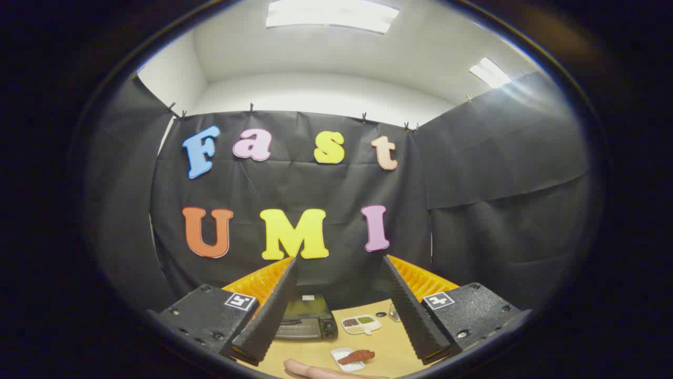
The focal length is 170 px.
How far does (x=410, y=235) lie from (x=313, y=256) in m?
0.611

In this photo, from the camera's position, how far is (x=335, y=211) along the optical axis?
909 mm

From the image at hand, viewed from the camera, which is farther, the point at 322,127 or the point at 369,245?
the point at 322,127

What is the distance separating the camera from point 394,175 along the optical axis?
1062 millimetres

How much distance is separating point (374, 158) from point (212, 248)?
3.718 ft

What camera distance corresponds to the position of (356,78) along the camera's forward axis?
1492 mm

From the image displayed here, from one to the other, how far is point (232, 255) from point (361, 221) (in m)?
0.724

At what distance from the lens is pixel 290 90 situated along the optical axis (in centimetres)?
123.0

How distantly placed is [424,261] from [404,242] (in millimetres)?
228

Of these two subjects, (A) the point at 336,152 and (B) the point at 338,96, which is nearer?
(A) the point at 336,152

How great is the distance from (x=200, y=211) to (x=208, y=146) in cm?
44.6

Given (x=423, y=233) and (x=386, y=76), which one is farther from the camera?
(x=386, y=76)

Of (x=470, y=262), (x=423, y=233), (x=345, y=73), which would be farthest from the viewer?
(x=345, y=73)

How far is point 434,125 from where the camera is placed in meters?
1.008

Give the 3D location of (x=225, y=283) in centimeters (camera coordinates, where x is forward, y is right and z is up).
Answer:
(57.8, -59.7, -54.2)

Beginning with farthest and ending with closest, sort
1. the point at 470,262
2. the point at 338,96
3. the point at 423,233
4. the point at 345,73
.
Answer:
the point at 345,73 → the point at 338,96 → the point at 423,233 → the point at 470,262

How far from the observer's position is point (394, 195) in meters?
1.014

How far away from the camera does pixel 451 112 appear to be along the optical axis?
853 mm

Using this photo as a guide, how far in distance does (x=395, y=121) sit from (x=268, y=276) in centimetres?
151.5

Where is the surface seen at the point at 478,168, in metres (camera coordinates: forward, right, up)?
(0.703, 0.770, 0.153)

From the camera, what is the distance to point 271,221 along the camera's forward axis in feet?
2.577

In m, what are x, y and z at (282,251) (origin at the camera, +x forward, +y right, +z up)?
(0.757, -0.294, -0.337)

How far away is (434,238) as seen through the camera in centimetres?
95.2
